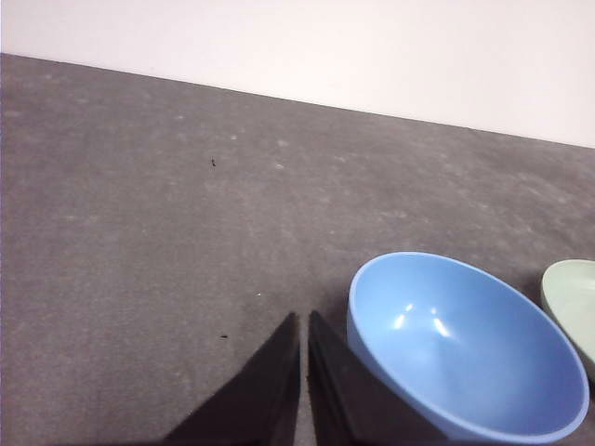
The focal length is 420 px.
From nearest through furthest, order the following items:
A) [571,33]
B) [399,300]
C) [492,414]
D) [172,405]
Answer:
[172,405], [492,414], [399,300], [571,33]

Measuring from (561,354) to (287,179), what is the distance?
11.89 inches

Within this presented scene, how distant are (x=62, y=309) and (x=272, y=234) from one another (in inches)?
6.72

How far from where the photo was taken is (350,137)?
635 millimetres

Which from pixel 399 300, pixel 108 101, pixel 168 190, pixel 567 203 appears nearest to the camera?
pixel 399 300

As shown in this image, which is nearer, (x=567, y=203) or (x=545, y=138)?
(x=567, y=203)

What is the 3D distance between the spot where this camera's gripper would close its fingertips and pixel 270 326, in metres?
0.165

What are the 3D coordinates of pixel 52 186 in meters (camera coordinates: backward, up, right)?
(-0.355, 0.031, -0.211)

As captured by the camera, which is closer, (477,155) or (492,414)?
(492,414)

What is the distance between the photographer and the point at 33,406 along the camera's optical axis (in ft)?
0.665

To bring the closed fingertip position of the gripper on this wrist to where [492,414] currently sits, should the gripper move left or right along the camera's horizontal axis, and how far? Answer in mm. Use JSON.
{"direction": "right", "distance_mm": 109}

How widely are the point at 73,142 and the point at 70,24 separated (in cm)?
27.6

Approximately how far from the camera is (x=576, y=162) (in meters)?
0.803

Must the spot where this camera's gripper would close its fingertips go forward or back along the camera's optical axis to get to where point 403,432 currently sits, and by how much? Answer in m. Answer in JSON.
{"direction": "back", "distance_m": 0.055}

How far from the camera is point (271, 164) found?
489 mm

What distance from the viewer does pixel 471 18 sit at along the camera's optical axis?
70.6 cm

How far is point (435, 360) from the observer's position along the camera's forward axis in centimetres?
28.8

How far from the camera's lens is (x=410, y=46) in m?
0.716

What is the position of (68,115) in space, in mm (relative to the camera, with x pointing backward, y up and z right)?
(-474, 120, -263)

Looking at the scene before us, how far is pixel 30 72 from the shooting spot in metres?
0.553

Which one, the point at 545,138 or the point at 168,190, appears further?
the point at 545,138

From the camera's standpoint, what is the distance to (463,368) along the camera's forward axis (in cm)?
28.3

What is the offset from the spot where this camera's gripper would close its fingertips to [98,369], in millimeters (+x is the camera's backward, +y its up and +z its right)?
(-104, -49, -111)

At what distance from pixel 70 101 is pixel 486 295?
49.8cm

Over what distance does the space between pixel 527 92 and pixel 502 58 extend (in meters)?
0.104

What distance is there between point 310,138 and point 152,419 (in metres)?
0.443

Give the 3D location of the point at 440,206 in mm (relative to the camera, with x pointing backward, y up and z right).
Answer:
(-502, 20, 161)
